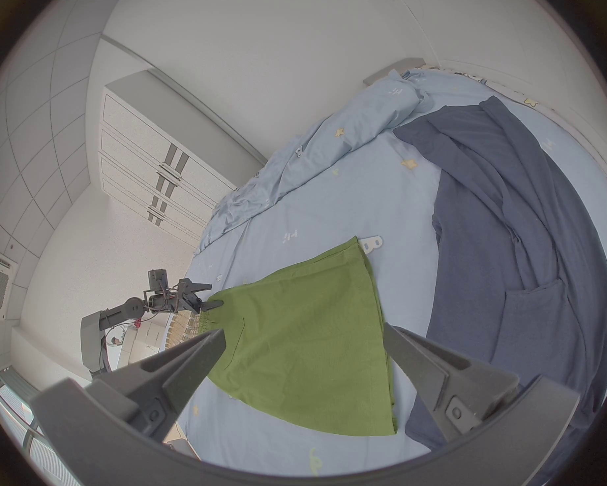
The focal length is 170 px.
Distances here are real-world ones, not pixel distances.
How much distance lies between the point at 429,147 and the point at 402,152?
0.216 feet

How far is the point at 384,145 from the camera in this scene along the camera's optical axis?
38.5 centimetres

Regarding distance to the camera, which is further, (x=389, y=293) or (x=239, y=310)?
(x=239, y=310)

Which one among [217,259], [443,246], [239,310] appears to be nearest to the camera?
[443,246]

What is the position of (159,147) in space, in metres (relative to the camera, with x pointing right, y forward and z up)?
(-1.163, 1.006, 0.782)

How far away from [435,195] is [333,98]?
4.472 ft

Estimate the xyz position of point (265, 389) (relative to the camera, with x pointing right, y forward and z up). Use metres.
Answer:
(-0.062, 0.221, -0.240)

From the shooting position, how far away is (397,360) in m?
0.070

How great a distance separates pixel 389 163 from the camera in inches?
13.51

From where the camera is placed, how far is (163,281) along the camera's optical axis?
0.386 meters

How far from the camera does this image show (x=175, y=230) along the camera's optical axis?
1986mm

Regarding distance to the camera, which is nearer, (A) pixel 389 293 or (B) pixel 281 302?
(A) pixel 389 293

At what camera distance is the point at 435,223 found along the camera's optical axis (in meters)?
0.207

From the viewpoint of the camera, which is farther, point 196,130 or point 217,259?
point 196,130

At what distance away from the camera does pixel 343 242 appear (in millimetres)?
323

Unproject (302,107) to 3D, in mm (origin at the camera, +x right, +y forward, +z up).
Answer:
(-5, 1186, 1118)

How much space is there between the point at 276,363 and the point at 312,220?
322 mm

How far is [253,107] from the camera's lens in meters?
1.211

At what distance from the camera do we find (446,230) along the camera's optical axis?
189 millimetres

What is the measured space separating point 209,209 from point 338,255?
168.4 centimetres

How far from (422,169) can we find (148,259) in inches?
125.31

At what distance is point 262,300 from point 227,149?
1.518m

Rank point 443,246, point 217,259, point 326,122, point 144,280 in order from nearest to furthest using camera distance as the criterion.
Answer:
point 443,246, point 326,122, point 217,259, point 144,280
